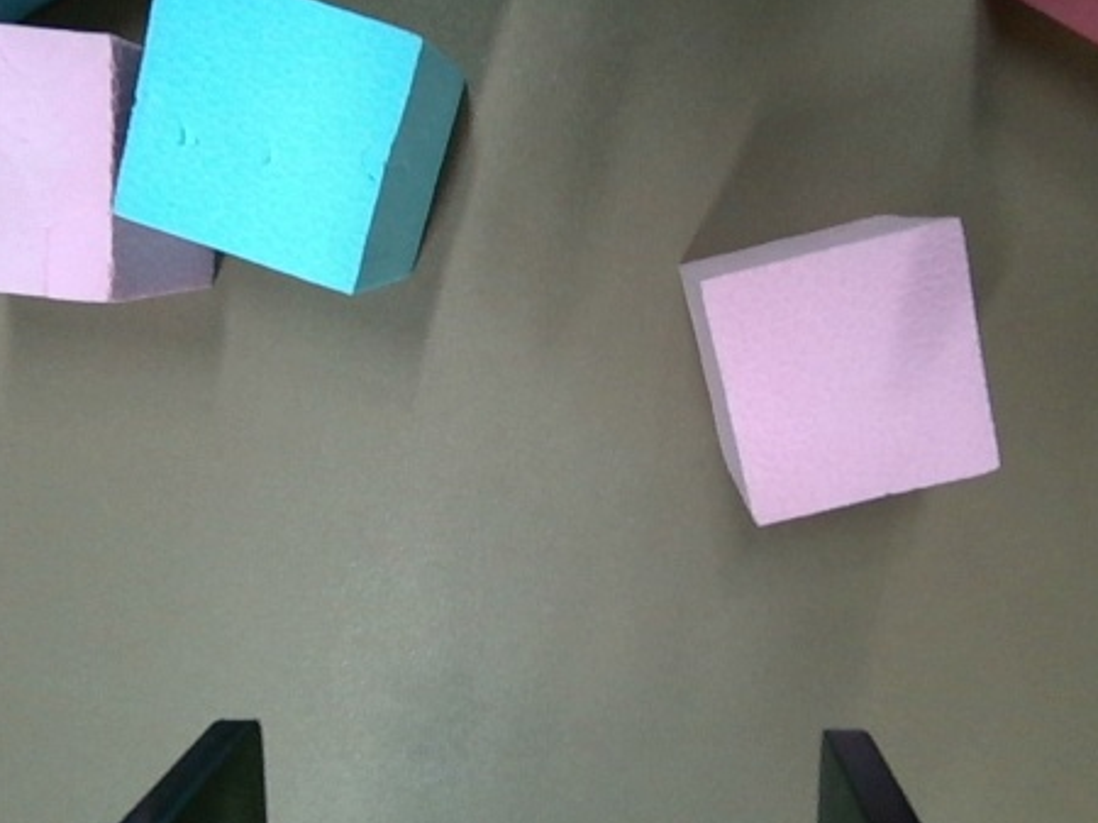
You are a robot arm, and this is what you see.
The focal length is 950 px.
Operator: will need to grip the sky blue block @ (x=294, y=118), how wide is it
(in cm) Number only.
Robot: 7.5
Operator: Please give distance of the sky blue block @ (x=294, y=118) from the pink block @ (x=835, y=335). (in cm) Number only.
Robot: 13.1
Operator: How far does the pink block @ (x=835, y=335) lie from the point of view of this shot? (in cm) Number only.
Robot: 21.4
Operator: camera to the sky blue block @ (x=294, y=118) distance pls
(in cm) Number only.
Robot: 21.0
